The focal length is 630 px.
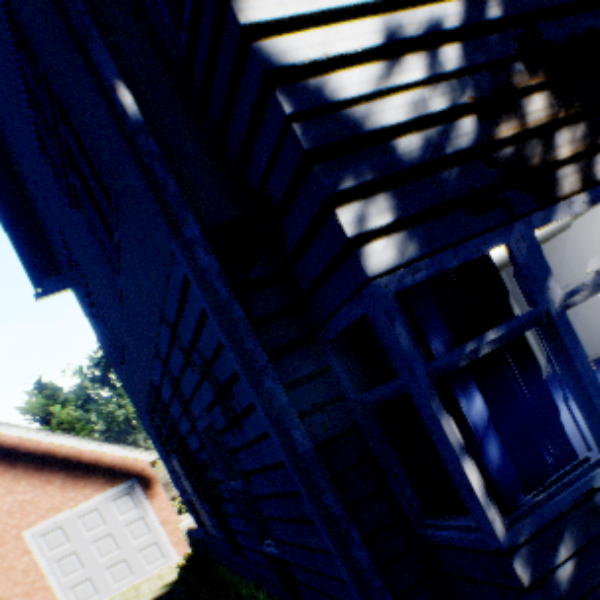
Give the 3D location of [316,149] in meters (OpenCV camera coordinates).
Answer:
(0.12, -0.76, 3.52)

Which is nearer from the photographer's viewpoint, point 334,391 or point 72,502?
point 334,391

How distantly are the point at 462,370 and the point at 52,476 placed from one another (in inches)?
784

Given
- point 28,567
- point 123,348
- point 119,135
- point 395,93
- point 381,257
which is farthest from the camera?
point 28,567

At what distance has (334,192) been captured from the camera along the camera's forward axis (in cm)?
347

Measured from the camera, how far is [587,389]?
3.51 m

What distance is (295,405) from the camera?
13.9ft

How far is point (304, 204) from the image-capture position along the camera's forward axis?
375 centimetres

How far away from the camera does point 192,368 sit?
5860mm

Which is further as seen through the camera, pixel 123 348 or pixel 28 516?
pixel 28 516

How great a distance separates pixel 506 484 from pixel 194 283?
237 cm

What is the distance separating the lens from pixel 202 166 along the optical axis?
4603 mm

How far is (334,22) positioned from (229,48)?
0.59 m

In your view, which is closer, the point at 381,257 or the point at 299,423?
the point at 381,257

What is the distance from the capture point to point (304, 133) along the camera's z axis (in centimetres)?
353

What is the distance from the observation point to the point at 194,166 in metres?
4.59

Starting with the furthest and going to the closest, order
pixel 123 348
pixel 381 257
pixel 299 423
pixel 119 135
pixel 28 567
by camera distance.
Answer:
1. pixel 28 567
2. pixel 123 348
3. pixel 119 135
4. pixel 299 423
5. pixel 381 257

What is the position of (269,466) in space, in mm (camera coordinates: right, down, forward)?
(-224, 1288, 4771)

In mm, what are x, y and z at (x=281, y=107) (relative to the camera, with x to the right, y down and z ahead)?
(-63, -959, 3566)

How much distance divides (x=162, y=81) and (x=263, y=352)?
1.93 meters

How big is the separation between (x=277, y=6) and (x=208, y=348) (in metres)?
2.32

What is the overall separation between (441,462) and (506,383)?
689 millimetres

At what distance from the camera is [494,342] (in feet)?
11.5
